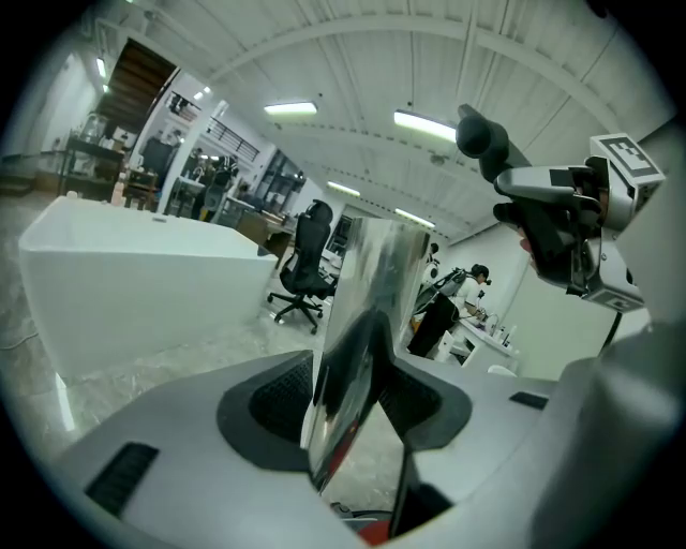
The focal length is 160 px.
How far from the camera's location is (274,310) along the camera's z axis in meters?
1.549

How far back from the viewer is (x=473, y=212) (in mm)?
2962

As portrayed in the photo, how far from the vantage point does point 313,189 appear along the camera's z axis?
14.835ft

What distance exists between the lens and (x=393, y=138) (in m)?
2.198

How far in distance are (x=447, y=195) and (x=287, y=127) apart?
388.6cm

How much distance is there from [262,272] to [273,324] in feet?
1.690

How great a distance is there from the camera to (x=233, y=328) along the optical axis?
1024 millimetres

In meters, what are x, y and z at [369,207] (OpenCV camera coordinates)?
(0.721, -1.937, 4.673)

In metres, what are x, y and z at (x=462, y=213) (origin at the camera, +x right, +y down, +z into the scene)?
(2.818, -1.389, 3.285)

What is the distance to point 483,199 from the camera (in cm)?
234.9

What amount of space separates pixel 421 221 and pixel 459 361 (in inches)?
151.16

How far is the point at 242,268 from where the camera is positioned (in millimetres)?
932

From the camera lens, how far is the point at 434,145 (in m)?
1.879

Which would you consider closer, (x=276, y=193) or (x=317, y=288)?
(x=317, y=288)

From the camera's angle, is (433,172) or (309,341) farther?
(433,172)

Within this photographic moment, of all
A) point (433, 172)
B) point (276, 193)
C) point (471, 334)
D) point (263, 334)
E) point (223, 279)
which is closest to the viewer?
point (223, 279)

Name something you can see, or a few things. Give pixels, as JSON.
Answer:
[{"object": "chrome wand", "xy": [364, 311]}]

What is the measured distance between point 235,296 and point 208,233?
52.4 centimetres
